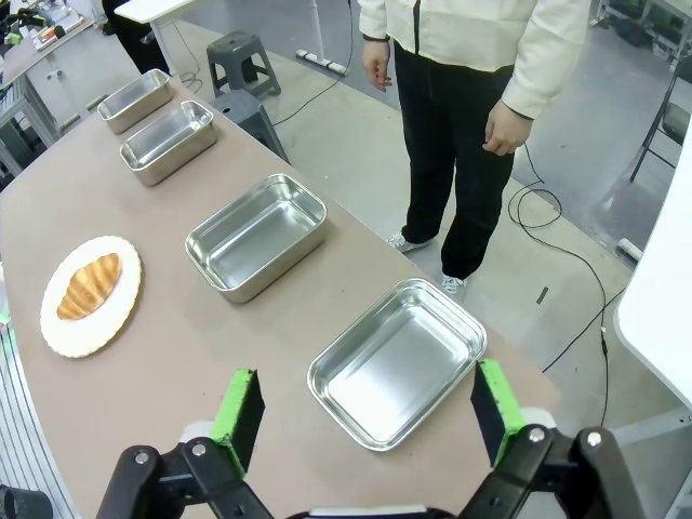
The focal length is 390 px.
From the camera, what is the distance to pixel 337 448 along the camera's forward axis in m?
0.412

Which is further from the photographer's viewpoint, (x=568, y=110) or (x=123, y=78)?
(x=123, y=78)

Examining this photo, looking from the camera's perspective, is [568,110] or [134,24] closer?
[134,24]

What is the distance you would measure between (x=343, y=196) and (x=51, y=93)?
341.2cm

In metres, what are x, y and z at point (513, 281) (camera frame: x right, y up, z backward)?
(0.667, -0.055, -1.470)

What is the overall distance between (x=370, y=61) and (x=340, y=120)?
1.285 meters

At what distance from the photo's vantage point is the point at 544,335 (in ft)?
4.408

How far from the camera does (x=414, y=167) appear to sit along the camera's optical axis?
1.221 metres

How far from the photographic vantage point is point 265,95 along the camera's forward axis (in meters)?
2.268

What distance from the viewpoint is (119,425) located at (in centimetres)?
43.7

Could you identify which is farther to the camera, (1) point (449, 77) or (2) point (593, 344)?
(2) point (593, 344)

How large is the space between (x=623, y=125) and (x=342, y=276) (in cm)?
244.2

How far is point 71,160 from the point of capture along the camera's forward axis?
759 mm

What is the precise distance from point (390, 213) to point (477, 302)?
56.5 centimetres

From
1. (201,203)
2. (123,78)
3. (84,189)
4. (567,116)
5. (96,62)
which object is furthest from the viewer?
(96,62)

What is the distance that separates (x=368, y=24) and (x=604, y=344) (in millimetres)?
1394

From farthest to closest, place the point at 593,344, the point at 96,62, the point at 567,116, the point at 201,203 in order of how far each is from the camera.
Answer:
1. the point at 96,62
2. the point at 567,116
3. the point at 593,344
4. the point at 201,203

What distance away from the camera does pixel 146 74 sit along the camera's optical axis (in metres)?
0.815

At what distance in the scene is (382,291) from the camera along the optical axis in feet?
1.670

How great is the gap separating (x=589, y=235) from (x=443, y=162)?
0.914m

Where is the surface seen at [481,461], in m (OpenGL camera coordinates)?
(0.153, -0.219, -0.387)

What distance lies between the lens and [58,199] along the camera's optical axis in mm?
692

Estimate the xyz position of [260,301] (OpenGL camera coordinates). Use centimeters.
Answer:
(-11.7, -4.5, -51.8)
